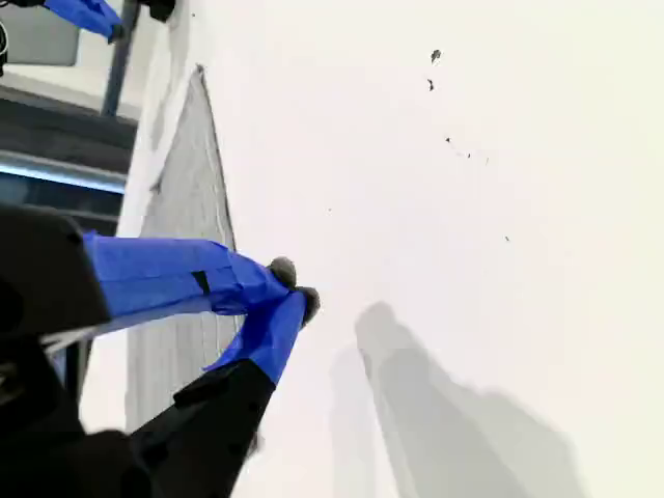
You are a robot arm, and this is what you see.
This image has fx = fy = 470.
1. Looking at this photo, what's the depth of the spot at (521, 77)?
115 mm
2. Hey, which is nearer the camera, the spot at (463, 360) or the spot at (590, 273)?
the spot at (590, 273)
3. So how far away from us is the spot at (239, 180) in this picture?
282 mm
